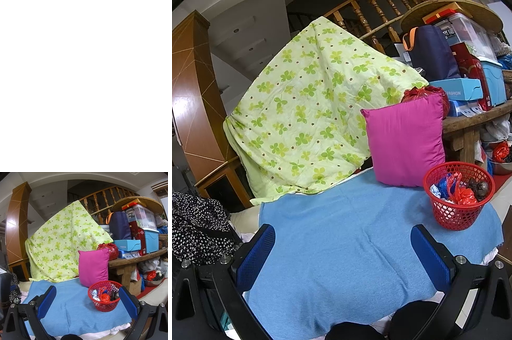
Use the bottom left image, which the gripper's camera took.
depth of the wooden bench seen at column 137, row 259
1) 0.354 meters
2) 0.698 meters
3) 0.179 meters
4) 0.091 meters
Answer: 2
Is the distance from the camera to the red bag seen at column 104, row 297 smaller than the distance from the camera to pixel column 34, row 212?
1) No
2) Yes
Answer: 2
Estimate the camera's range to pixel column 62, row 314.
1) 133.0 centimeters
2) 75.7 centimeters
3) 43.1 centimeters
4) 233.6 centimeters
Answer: 3
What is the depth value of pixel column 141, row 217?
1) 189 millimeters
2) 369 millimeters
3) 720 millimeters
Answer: 3
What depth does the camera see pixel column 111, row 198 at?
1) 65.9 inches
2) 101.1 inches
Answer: 2
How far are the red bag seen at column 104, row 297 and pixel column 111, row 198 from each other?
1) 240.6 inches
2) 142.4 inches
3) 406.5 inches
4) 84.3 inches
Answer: 2
